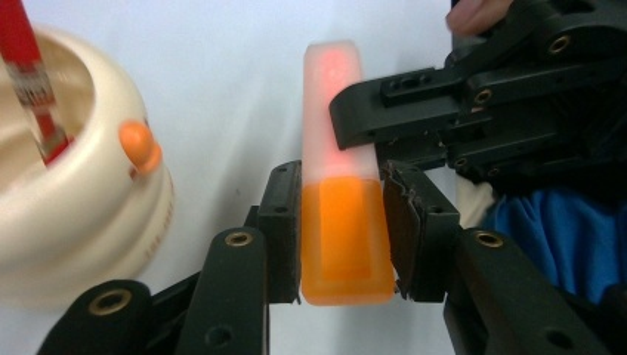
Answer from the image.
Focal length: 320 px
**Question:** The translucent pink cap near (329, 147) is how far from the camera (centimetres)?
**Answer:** Looks like 9.5 cm.

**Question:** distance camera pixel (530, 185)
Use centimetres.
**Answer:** About 32.5 cm.

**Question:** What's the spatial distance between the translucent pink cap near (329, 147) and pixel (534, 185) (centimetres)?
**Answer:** About 31.7 cm apart.

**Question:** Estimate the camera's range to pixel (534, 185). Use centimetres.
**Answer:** The depth is 32.3 cm.

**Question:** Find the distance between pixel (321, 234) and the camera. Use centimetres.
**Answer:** About 7.9 cm from the camera.

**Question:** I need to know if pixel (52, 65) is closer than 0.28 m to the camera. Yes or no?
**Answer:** yes

